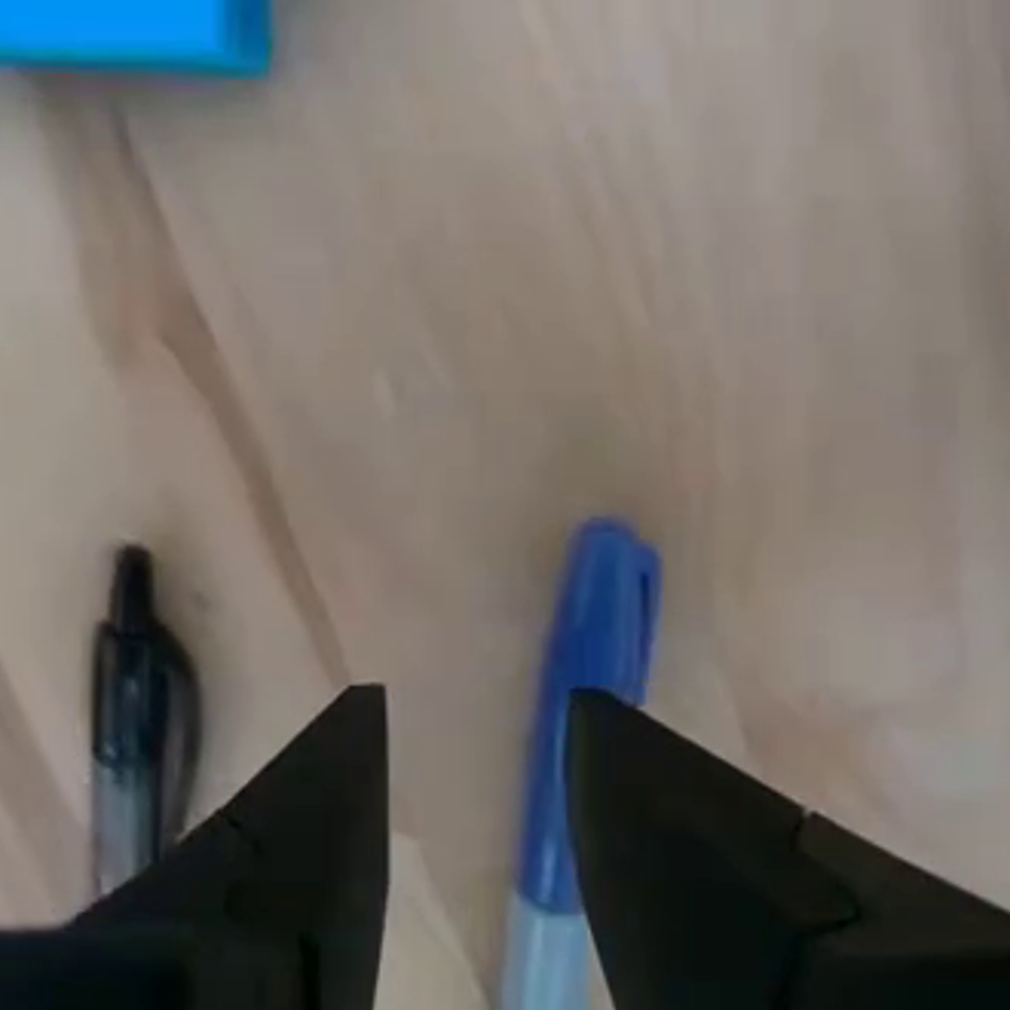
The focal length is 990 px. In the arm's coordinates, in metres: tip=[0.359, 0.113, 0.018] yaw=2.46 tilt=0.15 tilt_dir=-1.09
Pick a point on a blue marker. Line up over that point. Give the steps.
Blue marker: at (598, 638)
Where the gripper would land: (479, 638)
Offset right in the image ≈ 0.015 m
Offset up in the image ≈ 0.004 m
Image right, in the arm's axes = (cos(yaw), sin(yaw)) = (cos(2.46), sin(2.46)) = (-0.777, 0.630)
Image up, in the arm's axes = (-sin(yaw), cos(yaw)) = (-0.630, -0.777)
Move = offset right × image right + offset up × image up = 0.015 × (-0.777, 0.630) + 0.004 × (-0.630, -0.777) = (-0.014, 0.006) m
Target = tip + move = (0.359, 0.113) + (-0.014, 0.006) = (0.345, 0.119) m
Distance to move = √((-0.014)² + 0.006²) = 0.015 m
Lined up to begin with (within 0.02 m)? 0.015 < 0.02, so yes
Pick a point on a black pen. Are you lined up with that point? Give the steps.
Black pen: at (142, 671)
Where the gripper would land: (479, 638)
Offset right in the image ≈ -0.045 m
Offset up in the image ≈ -0.005 m
Image right, in the arm's axes = (cos(yaw), sin(yaw)) = (cos(2.46), sin(2.46)) = (-0.777, 0.630)
Image up, in the arm's axes = (-sin(yaw), cos(yaw)) = (-0.630, -0.777)
Move = offset right × image right + offset up × image up = -0.045 × (-0.777, 0.630) + (-0.005) × (-0.630, -0.777) = (0.038, -0.024) m
Target = tip + move = (0.359, 0.113) + (0.038, -0.024) = (0.397, 0.089) m
Distance to move = √(0.038² + (-0.024)²) = 0.045 m
Lined up (within 0.02 m)? 0.045 ≥ 0.02, so no
